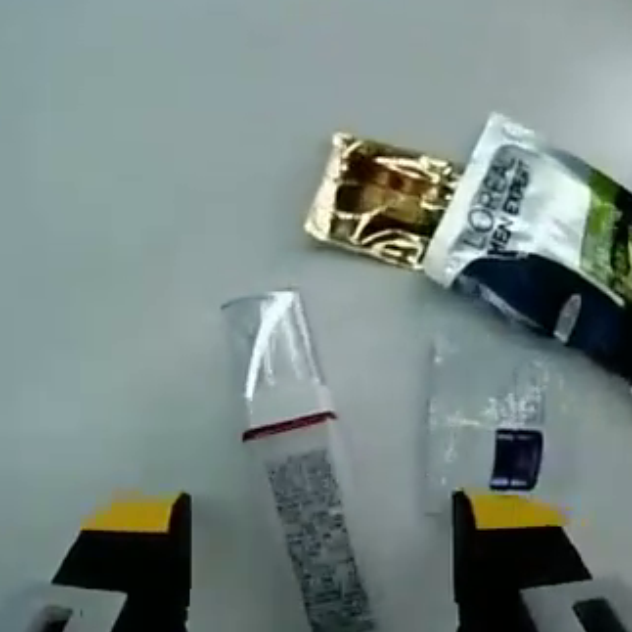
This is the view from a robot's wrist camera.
**Sweeping your eyes across the image from left to right, which do you reach first, the white-and-green packet at [587, 257] or the gold sachet at [382, 198]?
[A] the gold sachet
[B] the white-and-green packet**
[A]

**Suppose the gold sachet at [382, 198] gets towed away from the white-and-green packet at [587, 257]. Which side of the gold sachet at [382, 198] is at the back, left or right?
[A] left
[B] right**
[B]

